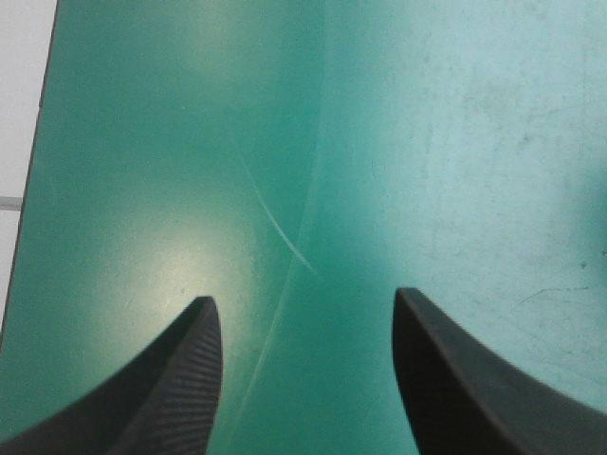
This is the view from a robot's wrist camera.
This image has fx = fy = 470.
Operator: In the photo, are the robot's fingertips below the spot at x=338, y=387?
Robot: No.
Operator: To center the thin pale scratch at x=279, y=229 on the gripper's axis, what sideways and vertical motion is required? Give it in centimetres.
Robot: Shift 1.3 centimeters left and 5.1 centimeters down.
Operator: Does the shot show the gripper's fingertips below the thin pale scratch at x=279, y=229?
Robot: Yes.
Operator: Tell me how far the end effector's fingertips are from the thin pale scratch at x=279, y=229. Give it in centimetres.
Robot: 18.4 centimeters, roughly.
